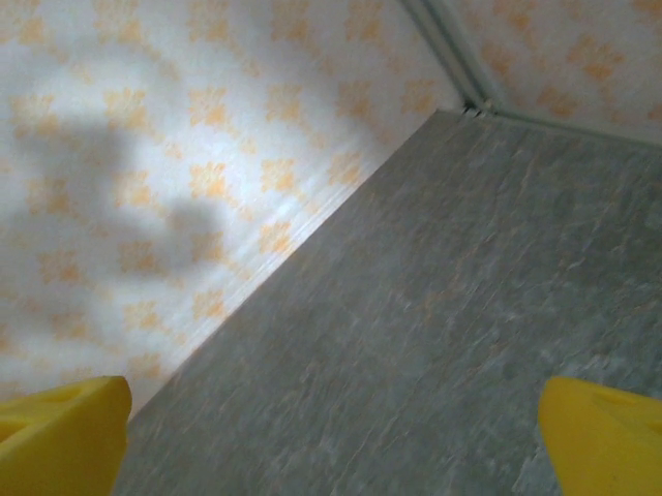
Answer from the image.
The photo places the patterned wall @ (155, 155) at a depth of 50 centimeters.
Judging by eye, the surface at (361, 412) is 34 centimeters from the camera.
The surface at (97, 219) has a depth from the camera of 51 centimeters.
